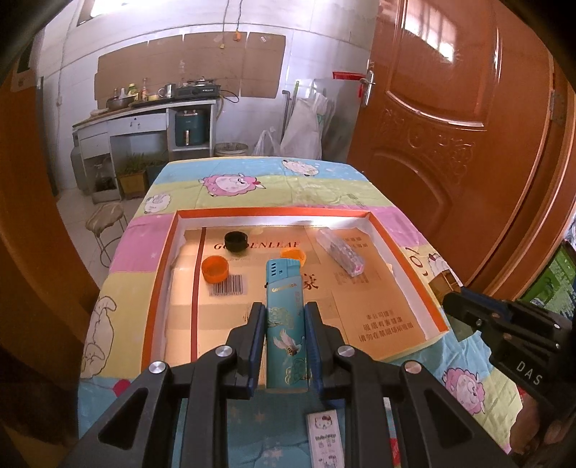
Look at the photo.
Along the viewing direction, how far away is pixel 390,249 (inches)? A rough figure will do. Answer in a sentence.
In camera coordinates, pixel 390,249 has a depth of 12 in.
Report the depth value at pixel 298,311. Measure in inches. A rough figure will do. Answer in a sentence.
Pixel 298,311 is at a depth of 5 in.
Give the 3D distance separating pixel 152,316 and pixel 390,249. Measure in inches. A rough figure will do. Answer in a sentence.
The Euclidean distance from pixel 152,316 to pixel 390,249 measures 12 in.
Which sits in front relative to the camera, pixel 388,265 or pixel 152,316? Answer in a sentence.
Between pixel 388,265 and pixel 152,316, the one that comes first in depth is pixel 152,316.
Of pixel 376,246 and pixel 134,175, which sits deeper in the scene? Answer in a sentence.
Between pixel 376,246 and pixel 134,175, the greater distance from the camera belongs to pixel 134,175.
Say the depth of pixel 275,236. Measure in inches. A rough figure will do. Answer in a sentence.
The depth of pixel 275,236 is 12 in.
